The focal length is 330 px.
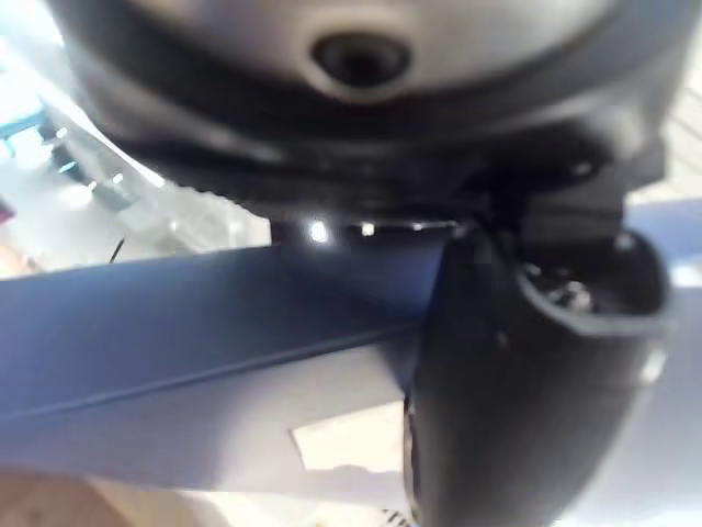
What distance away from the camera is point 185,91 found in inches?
1.84

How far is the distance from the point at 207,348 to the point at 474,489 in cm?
6.6

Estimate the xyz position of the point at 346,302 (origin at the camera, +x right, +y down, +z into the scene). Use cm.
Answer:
(-0.5, 0.5, 8.3)

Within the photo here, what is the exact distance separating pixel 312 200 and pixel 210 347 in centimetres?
4.6

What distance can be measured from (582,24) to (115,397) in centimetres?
11.0

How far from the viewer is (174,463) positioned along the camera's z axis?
0.099 meters

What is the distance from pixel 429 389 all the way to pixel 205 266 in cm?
6.8

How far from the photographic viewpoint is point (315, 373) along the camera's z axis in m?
0.082

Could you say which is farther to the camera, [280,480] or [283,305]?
[280,480]

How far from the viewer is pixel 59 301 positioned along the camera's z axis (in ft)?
0.286

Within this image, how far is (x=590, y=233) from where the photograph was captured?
4.9 cm

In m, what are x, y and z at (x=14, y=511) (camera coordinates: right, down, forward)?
(-0.112, 0.073, 0.100)

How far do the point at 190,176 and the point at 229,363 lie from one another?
0.043 m

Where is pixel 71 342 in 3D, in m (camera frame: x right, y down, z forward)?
(-0.073, 0.015, 0.082)

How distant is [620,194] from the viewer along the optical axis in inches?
1.91

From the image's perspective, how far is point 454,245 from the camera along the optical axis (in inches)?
2.38

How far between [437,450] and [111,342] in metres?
0.082

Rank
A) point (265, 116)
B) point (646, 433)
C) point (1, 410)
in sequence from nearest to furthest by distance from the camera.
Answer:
point (265, 116)
point (1, 410)
point (646, 433)

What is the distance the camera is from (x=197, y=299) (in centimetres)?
8.6

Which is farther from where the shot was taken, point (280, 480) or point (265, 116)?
point (280, 480)

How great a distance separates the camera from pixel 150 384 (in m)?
0.076

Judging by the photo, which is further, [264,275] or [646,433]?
[646,433]

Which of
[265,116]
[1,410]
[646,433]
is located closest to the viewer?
[265,116]
